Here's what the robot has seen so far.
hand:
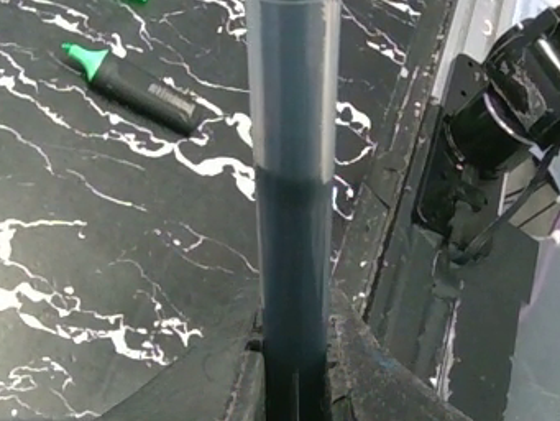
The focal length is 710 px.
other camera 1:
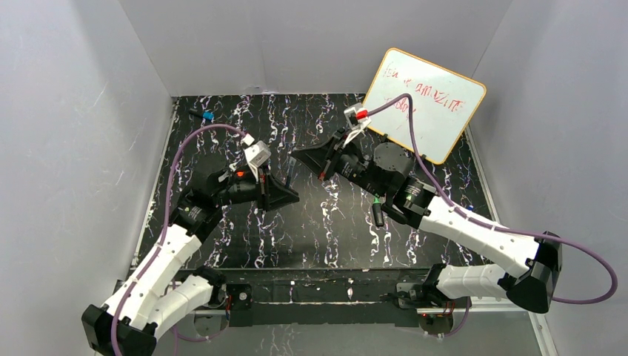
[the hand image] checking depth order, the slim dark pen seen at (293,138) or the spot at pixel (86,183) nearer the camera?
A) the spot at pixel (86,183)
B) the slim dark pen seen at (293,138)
B
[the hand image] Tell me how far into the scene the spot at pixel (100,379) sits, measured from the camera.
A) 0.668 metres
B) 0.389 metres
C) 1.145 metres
B
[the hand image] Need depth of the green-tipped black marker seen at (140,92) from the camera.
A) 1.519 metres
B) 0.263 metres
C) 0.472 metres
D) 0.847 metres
C
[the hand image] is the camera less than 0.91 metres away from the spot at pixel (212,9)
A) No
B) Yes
B
